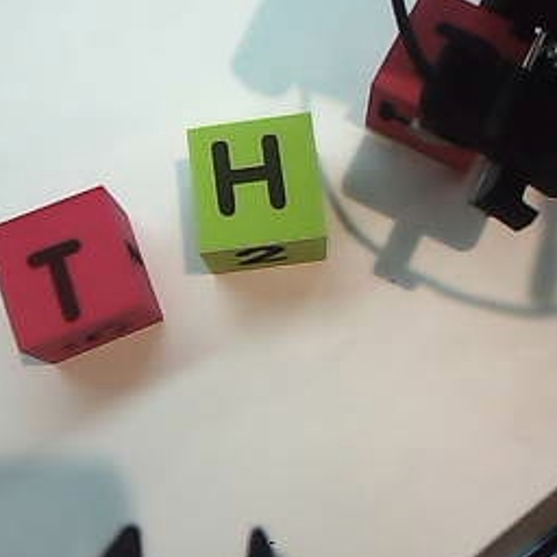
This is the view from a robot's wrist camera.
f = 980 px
Is the red block located at <68, 266> wider than 4 in in width? -> no
Toward the lime green block located at <257, 186>: must the red block located at <68, 266> shift left or right in the frame? -> right
